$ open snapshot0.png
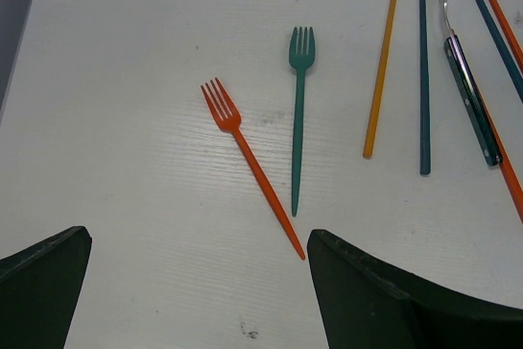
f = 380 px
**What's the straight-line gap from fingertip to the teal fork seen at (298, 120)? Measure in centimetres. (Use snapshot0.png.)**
About 21.6 cm.

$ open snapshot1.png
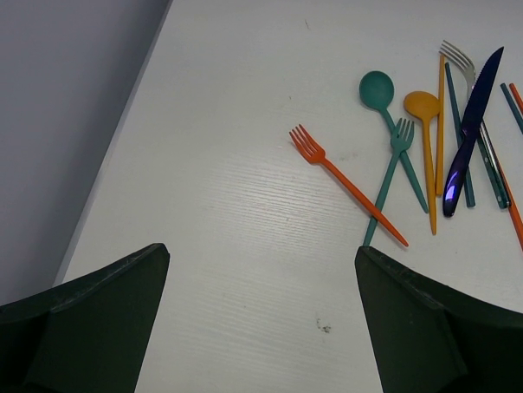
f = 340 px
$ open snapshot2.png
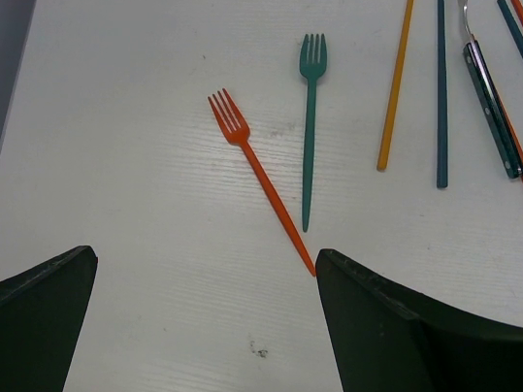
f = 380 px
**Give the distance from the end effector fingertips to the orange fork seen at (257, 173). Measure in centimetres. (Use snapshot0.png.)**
About 18.7 cm.

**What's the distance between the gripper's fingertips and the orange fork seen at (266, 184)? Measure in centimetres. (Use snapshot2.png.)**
About 18.0 cm.

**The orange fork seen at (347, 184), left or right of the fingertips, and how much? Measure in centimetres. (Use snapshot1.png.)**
Right: 8.3 cm.

